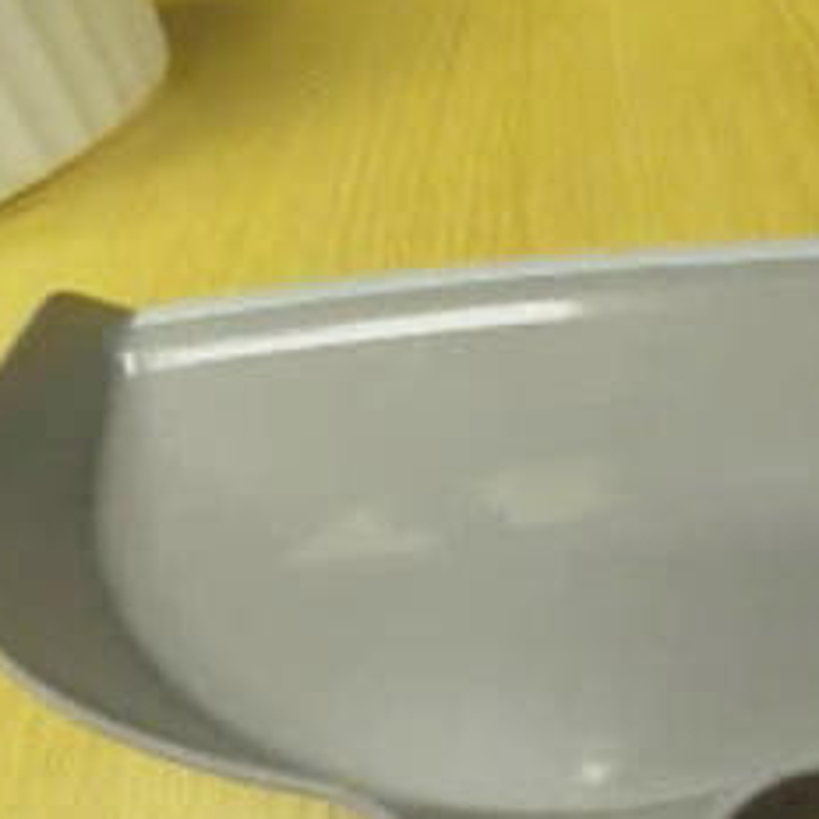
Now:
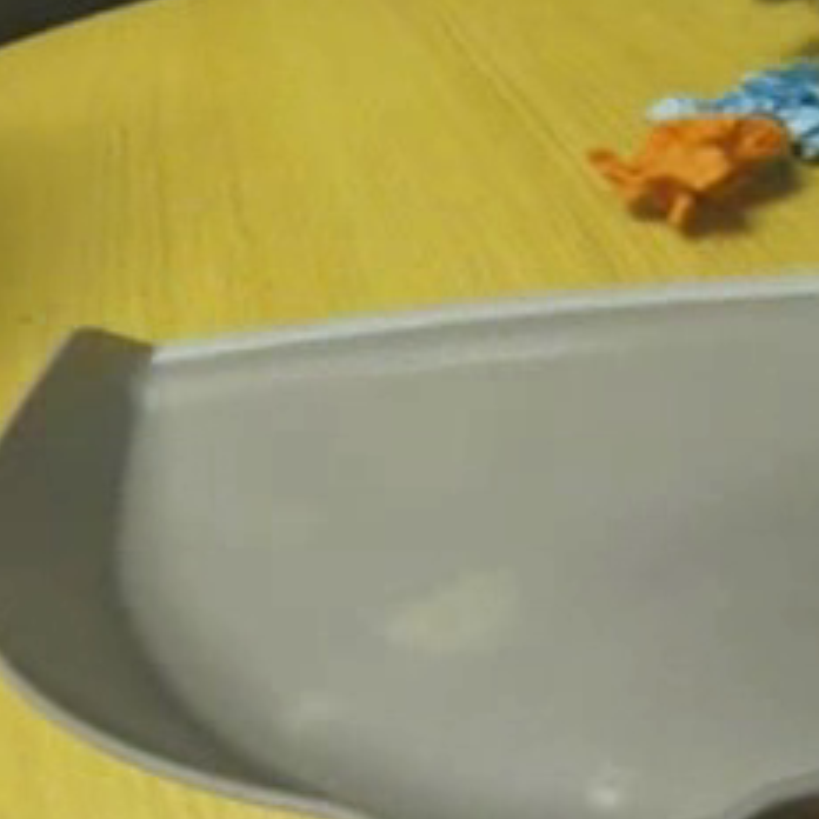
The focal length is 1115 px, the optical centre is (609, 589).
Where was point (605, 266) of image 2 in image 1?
out of view
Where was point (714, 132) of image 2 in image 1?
out of view
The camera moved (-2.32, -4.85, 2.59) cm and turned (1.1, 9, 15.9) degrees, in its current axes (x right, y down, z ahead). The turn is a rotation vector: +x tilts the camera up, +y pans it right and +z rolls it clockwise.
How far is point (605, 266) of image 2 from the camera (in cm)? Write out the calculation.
Same point in image 1: out of view, so can't triangulate
Estimated depth ~ 26.7 cm
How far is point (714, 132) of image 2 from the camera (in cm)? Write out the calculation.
Same point in image 1: out of view, so can't triangulate
Estimated depth ~ 25.4 cm
